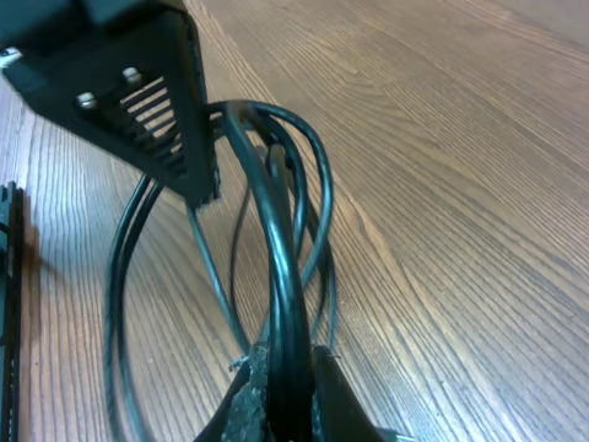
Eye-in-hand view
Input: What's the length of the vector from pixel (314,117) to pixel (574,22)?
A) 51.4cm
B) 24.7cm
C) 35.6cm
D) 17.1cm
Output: C
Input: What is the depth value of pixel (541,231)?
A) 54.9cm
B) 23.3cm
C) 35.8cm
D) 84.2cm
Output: C
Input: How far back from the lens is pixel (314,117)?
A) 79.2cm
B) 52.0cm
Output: B
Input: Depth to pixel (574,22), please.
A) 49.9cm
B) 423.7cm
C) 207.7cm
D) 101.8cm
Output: A
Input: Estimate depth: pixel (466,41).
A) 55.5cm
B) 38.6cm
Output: A
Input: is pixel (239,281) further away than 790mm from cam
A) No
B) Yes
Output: A
